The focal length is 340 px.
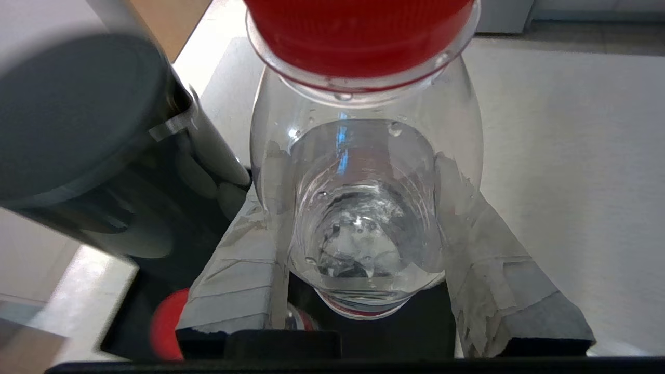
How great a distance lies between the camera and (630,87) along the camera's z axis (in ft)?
1.397

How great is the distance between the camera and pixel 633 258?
33.8cm

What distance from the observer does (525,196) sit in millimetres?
381

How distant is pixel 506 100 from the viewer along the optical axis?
44.3 centimetres

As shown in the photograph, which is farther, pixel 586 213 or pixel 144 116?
pixel 586 213

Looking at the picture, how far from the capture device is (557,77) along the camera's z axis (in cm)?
44.7

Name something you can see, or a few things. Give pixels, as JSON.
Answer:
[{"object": "kettle", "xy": [72, 119]}, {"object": "bottle", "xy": [364, 208]}]

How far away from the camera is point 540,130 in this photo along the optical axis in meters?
0.417

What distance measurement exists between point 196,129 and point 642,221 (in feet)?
1.476

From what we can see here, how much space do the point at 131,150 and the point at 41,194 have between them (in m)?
0.046

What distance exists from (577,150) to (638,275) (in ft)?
0.489

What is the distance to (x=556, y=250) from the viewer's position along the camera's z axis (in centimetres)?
35.2

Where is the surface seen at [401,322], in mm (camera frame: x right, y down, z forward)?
(66, 132, 326)

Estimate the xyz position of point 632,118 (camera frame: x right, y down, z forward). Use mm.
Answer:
(367, -86, 408)

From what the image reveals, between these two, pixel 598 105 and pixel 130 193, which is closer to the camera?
pixel 130 193

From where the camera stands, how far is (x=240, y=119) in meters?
0.486

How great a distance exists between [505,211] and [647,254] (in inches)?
5.43
